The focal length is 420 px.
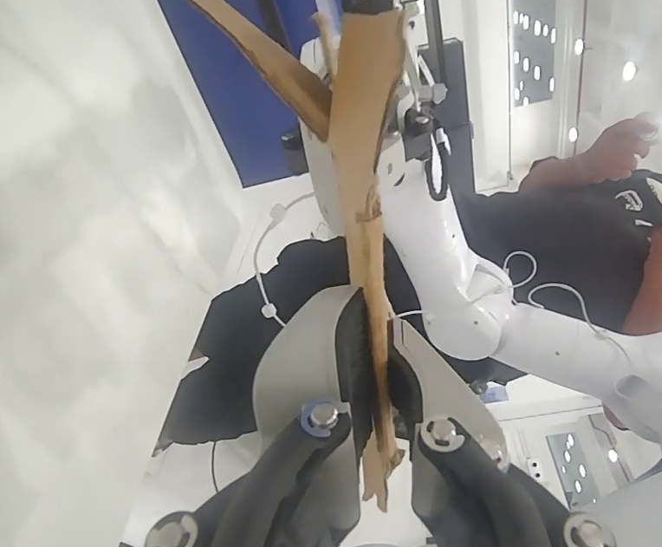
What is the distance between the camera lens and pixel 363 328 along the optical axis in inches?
4.81

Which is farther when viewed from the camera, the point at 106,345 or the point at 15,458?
the point at 106,345

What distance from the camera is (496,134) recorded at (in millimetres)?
6617

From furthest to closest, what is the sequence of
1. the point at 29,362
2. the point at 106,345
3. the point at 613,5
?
the point at 613,5
the point at 106,345
the point at 29,362

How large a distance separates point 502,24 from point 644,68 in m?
2.15

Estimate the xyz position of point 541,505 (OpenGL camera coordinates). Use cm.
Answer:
(3.9, -4.3, -6.7)

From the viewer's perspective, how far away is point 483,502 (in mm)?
67

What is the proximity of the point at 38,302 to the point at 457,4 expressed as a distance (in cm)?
737.6

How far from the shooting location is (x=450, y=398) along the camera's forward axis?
9.6 cm

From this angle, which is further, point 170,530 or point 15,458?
point 15,458

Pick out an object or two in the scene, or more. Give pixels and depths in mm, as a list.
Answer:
- cardboard (359, 157): 112 mm

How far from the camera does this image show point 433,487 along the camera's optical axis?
79 mm

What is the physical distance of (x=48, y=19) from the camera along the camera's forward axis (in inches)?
12.62

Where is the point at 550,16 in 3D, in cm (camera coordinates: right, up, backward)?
(317.5, 376.5, -599.8)

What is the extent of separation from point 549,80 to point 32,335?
24.926ft

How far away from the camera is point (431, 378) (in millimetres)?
104

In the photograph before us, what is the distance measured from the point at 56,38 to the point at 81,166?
3.63 inches

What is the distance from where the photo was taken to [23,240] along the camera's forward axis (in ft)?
0.85
